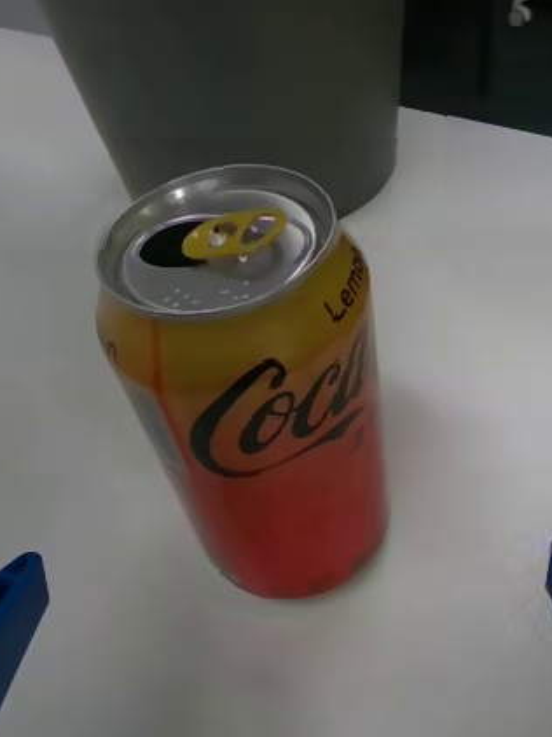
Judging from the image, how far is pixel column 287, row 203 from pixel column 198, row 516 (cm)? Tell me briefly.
Somewhere around 9.0 centimeters.
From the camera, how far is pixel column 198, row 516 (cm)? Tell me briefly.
Roughly 19.3 centimeters from the viewpoint.
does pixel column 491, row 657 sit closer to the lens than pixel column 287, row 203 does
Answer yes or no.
No.
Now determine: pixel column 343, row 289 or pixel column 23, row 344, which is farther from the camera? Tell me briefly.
Pixel column 23, row 344.
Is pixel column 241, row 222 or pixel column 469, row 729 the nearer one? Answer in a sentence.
Pixel column 241, row 222 is closer to the camera.
